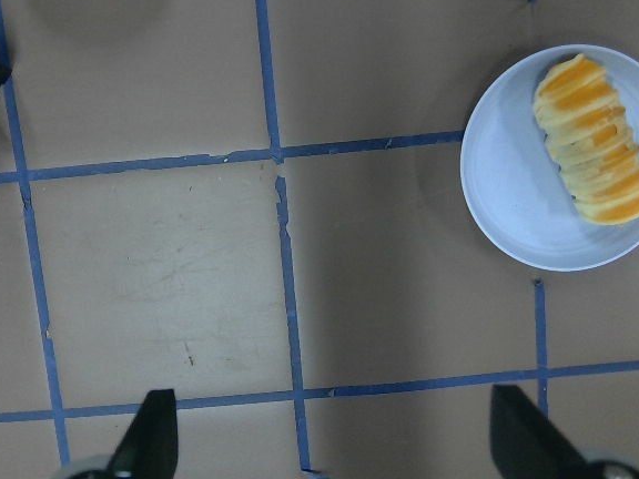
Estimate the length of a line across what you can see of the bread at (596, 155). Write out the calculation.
Actual span ≈ 14.9 cm
Endpoints: (560, 63), (623, 223)
Span in pixels = sqrt((623 - 560)^2 + (223 - 63)^2) = 172 px
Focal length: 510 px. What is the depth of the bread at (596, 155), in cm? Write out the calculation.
Depth = focal length * actual span / span in pixels = 510 * 14.9 / 172 = 44.2 cm
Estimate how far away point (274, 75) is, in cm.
47.1
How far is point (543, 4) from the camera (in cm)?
46.2
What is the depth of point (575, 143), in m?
0.437
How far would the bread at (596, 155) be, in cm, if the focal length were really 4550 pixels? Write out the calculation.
Depth = focal length * actual span / span in pixels = 4550 * 14.9 / 172 = 394.2 cm
